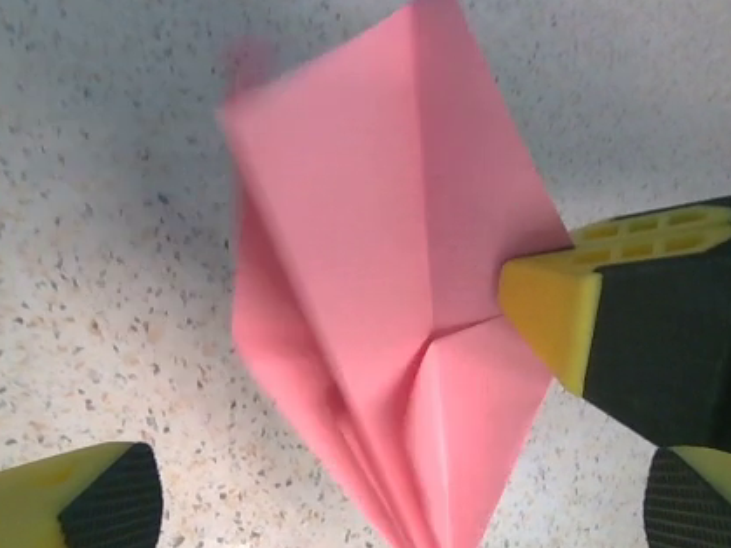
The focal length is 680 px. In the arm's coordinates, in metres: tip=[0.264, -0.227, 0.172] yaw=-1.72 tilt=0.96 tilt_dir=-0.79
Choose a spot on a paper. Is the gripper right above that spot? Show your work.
Paper: at (395, 187)
Going straight down, the gripper lands at: (71, 433)
Gap right in the image: about 0.056 m
Gap up in the image: about 0.070 m
Image right, in the arm's axes = (cos(yaw), sin(yaw)) = (cos(-1.72), sin(-1.72)) = (-0.149, -0.989)
Image up, in the arm's axes = (-sin(yaw), cos(yaw)) = (0.989, -0.149)
Move = gap right * image right + gap up * image up = 0.056 * (-0.149, -0.989) + 0.070 * (0.989, -0.149) = (0.061, -0.066) m
New position = tip + move = (0.264, -0.227) + (0.061, -0.066) = (0.325, -0.293) m
Distance to move = sqrt(0.061^2 + (-0.066)^2) = 0.090 m
Lined up (within 0.02 m)? 0.090 >= 0.02, so no
